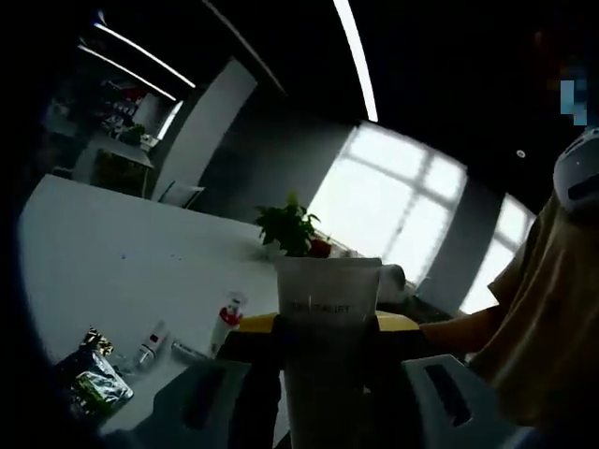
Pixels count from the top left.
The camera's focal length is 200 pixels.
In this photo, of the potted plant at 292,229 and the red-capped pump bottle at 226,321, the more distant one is the potted plant.
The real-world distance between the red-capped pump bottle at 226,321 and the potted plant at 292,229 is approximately 0.82 m.
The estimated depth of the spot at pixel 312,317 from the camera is 0.09 m.
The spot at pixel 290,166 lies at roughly 2.72 m from the camera.
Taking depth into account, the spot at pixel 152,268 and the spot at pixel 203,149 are 2.55 m apart.
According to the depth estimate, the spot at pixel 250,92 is 2.32 m from the camera.
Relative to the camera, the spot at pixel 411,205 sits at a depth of 2.25 m.
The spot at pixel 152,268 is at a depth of 0.42 m.
